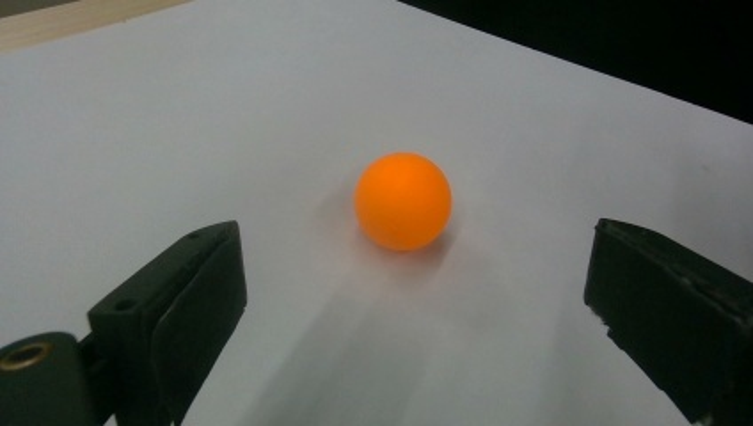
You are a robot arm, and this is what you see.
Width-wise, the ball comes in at thirty-eight millimetres.
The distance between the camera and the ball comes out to one hundred forty-four millimetres.
